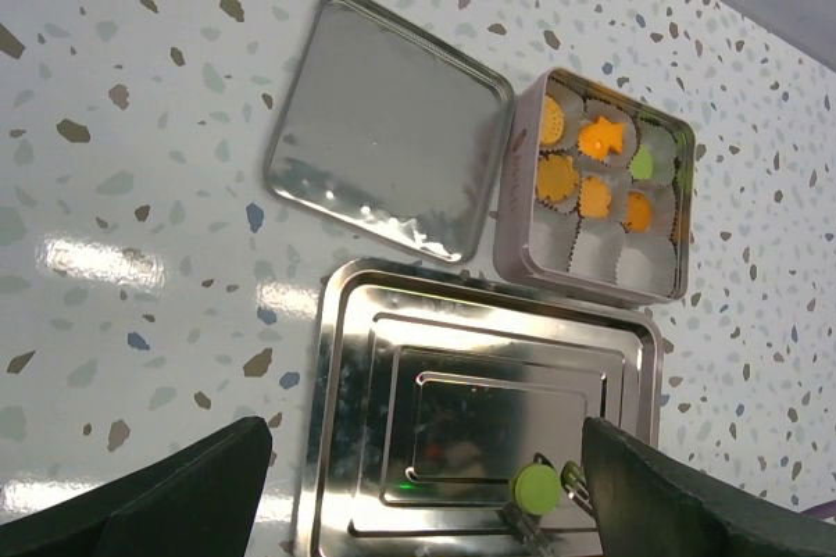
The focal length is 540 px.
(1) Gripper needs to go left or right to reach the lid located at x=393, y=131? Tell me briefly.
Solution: Left for the lid located at x=393, y=131.
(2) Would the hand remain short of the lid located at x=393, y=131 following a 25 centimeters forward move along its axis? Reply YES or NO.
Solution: YES.
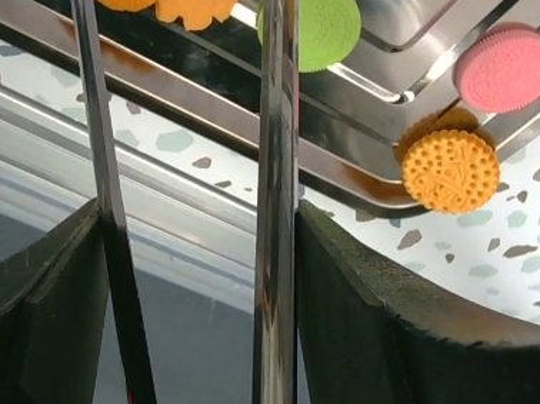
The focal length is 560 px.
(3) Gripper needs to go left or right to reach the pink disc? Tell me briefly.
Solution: Right for the pink disc.
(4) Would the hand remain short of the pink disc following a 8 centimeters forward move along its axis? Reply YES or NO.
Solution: YES.
